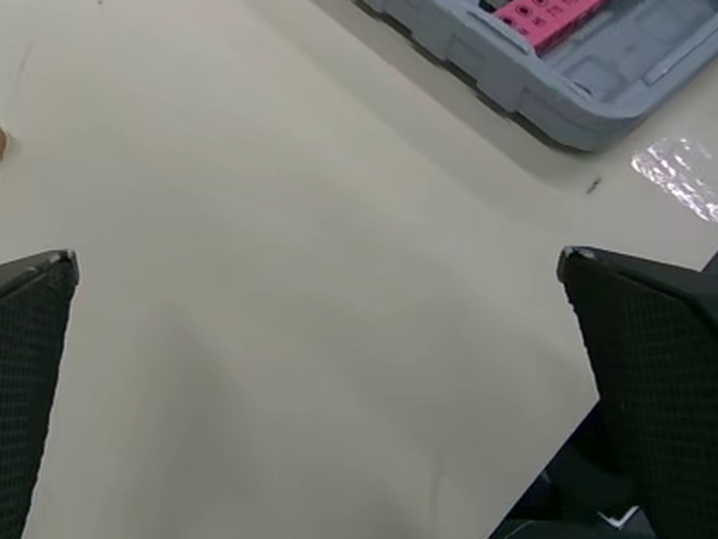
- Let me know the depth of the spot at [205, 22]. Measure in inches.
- About 7.8 inches
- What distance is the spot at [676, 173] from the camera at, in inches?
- About 8.1 inches
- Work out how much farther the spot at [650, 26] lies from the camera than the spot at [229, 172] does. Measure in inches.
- About 2.0 inches
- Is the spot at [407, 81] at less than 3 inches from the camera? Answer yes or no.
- No
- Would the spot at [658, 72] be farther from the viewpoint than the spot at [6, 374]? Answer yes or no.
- Yes
